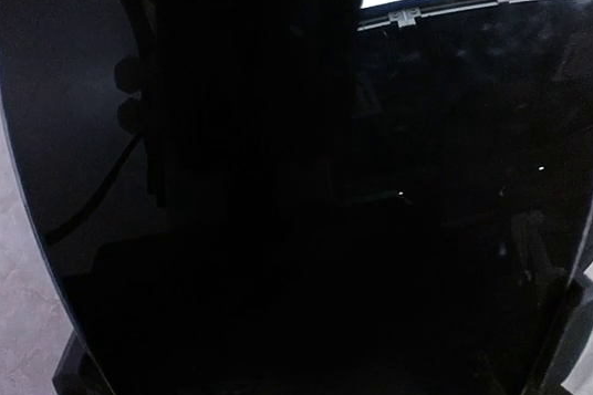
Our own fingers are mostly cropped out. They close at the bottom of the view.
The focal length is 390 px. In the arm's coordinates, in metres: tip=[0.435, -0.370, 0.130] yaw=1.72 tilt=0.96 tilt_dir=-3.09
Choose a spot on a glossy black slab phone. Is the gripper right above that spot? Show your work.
Glossy black slab phone: pixel (312, 200)
Where the gripper would land: (339, 383)
Gap right in the image ≈ -0.011 m
Gap up in the image ≈ 0.021 m
Image right, in the arm's axes = (cos(yaw), sin(yaw)) = (cos(1.72), sin(1.72)) = (-0.149, 0.989)
Image up, in the arm's axes = (-sin(yaw), cos(yaw)) = (-0.989, -0.149)
Move = gap right × image right + gap up × image up = -0.011 × (-0.149, 0.989) + 0.021 × (-0.989, -0.149) = (-0.019, -0.014) m
New position = tip + move = (0.435, -0.370) + (-0.019, -0.014) = (0.416, -0.384) m
Distance to move = √((-0.019)² + (-0.014)²) = 0.024 m
Lined up (within 0.02 m)? 0.024 ≥ 0.02, so no
